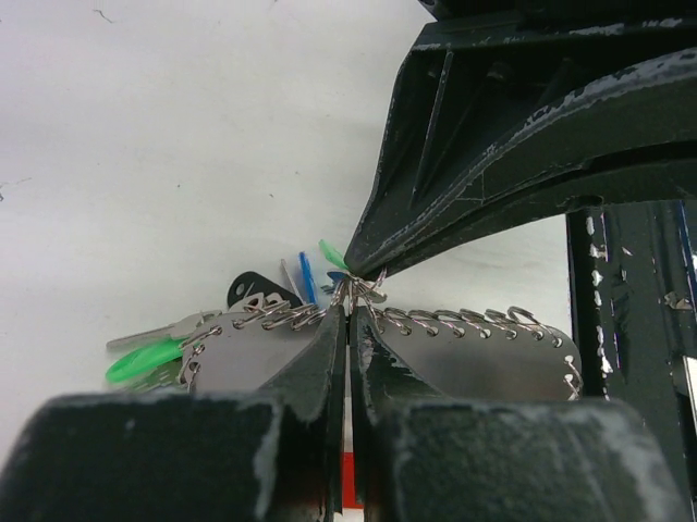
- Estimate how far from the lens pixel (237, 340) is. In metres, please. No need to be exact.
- Maybe 0.15 metres.
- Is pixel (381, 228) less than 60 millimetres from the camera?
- no
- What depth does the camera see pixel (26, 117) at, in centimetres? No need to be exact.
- Approximately 24 centimetres.
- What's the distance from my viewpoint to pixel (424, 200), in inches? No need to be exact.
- About 5 inches from the camera.
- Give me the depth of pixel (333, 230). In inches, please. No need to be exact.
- Looks like 9 inches.
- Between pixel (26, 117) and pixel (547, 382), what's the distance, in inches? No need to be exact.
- Estimated: 12 inches.
